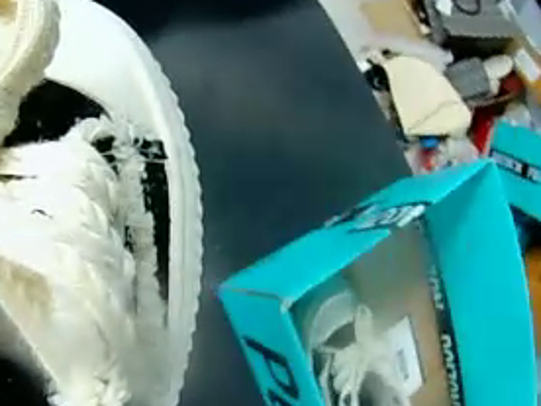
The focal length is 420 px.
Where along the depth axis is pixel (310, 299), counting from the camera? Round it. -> approximately 17 in
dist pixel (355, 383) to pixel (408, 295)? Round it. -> approximately 7 in
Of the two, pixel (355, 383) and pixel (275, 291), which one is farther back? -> pixel (355, 383)
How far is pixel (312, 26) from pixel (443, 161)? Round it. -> approximately 44 in
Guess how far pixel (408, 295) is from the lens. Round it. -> approximately 20 in
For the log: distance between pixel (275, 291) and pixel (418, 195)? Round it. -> approximately 7 in
